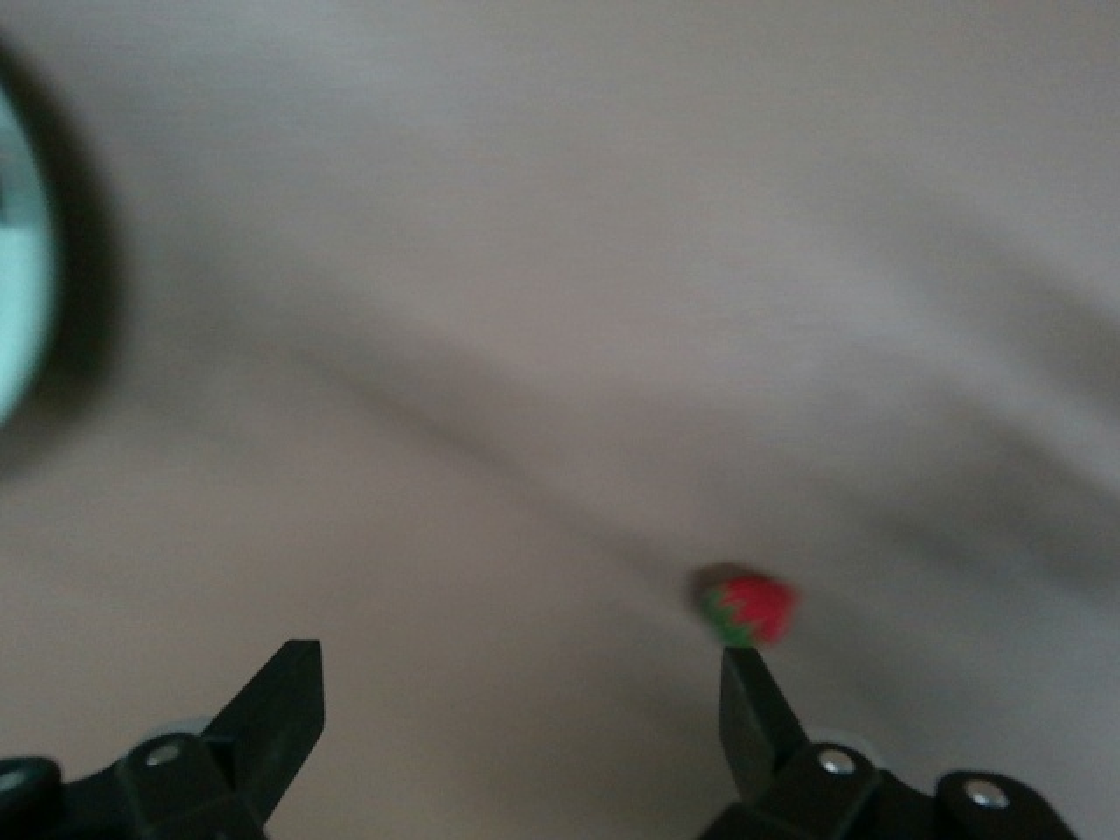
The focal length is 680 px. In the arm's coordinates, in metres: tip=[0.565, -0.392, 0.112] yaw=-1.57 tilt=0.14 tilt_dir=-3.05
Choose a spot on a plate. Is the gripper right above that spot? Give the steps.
Plate: pixel (20, 245)
Spot straight below the gripper: (536, 519)
Offset right in the image ≈ -0.176 m
Offset up in the image ≈ 0.111 m
Image right, in the arm's axes = (cos(yaw), sin(yaw)) = (cos(-1.57), sin(-1.57)) = (0.001, -1.000)
Image up, in the arm's axes = (-sin(yaw), cos(yaw)) = (1.000, 0.001)
Move = offset right · image right + offset up · image up = -0.176 · (0.001, -1.000) + 0.111 · (1.000, 0.001) = (0.111, 0.176) m
Target = tip + move = (0.565, -0.392) + (0.111, 0.176) = (0.676, -0.216) m
Length of the move = √(0.111² + 0.176²) = 0.208 m
Lined up (within 0.02 m)? 0.208 ≥ 0.02, so no
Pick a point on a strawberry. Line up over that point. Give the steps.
Strawberry: pixel (753, 608)
Spot straight below the gripper: (536, 519)
Offset right in the image ≈ 0.084 m
Offset up in the image ≈ -0.031 m
Image right, in the arm's axes = (cos(yaw), sin(yaw)) = (cos(-1.57), sin(-1.57)) = (0.001, -1.000)
Image up, in the arm's axes = (-sin(yaw), cos(yaw)) = (1.000, 0.001)
Move = offset right · image right + offset up · image up = 0.084 · (0.001, -1.000) + (-0.031) · (1.000, 0.001) = (-0.031, -0.084) m
Target = tip + move = (0.565, -0.392) + (-0.031, -0.084) = (0.534, -0.476) m
Length of the move = √((-0.031)² + (-0.084)²) = 0.090 m
Lined up before the move (within 0.02 m)? 0.090 ≥ 0.02, so no
